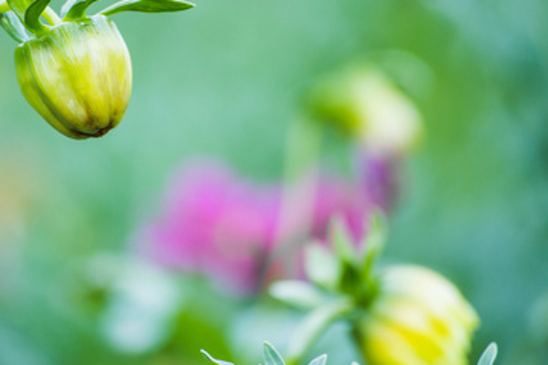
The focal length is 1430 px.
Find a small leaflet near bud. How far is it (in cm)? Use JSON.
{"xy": [147, 5], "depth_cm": 20.9}
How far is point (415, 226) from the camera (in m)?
0.53
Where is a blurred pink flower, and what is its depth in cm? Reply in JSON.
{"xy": [255, 222], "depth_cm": 45.2}
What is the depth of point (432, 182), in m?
0.59
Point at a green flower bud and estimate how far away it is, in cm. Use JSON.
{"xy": [74, 52], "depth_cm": 21.2}
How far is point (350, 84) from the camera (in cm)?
41.7
